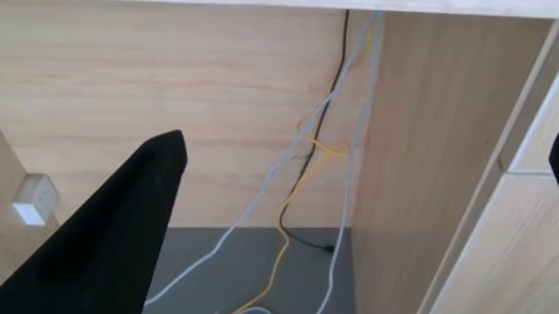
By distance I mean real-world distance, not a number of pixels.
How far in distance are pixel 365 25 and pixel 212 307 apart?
0.709m

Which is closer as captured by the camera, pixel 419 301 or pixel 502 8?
pixel 502 8

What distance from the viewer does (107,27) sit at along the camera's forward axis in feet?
2.786

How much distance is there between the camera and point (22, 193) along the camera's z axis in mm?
1090

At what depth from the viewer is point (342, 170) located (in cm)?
105.1

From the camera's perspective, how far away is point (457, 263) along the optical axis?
43.2 centimetres

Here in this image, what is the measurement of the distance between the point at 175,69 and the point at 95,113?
20.7 centimetres

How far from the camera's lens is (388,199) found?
0.738 m

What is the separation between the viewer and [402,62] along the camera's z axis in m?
0.660

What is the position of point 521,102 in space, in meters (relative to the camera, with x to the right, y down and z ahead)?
(0.169, -0.037, 0.319)

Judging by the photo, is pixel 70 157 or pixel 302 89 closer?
pixel 302 89

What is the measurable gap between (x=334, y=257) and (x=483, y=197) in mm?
814

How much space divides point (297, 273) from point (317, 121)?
0.398 metres

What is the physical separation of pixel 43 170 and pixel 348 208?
68.8 cm

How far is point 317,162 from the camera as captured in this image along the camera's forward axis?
3.402 ft

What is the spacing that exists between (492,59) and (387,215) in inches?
16.80

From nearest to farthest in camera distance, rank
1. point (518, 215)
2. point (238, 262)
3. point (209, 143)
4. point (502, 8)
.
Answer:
point (502, 8) < point (518, 215) < point (209, 143) < point (238, 262)

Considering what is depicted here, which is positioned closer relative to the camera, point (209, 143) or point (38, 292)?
point (38, 292)

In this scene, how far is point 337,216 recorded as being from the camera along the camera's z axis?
3.859ft

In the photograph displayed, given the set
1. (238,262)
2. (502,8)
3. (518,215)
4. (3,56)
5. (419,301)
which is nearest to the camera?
(502,8)

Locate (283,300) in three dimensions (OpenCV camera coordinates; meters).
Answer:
(0.012, 0.332, 1.105)

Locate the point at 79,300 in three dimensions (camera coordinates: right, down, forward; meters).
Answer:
(-0.032, 0.023, 0.081)

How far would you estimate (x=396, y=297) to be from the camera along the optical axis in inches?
26.33
